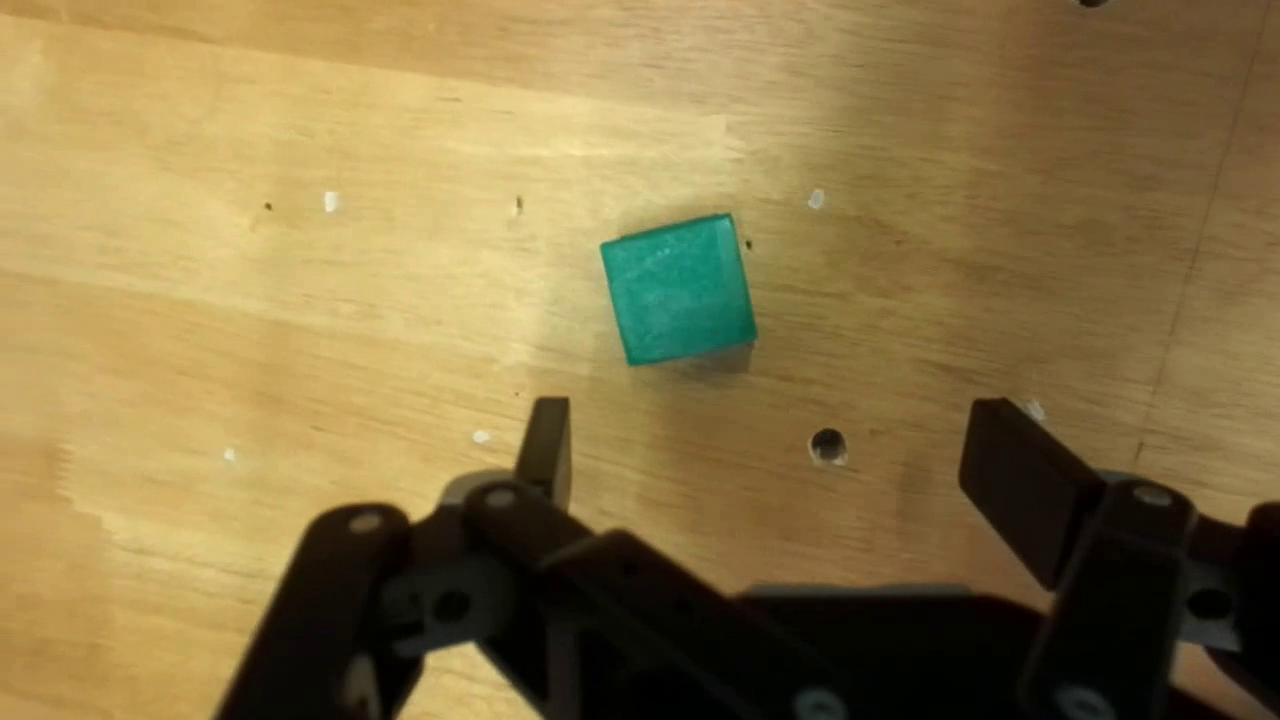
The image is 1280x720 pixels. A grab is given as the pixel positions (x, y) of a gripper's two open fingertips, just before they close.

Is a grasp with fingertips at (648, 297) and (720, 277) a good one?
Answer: No

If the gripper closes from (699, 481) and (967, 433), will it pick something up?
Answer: No

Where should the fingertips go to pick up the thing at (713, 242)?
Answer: [[586, 311], [786, 262]]

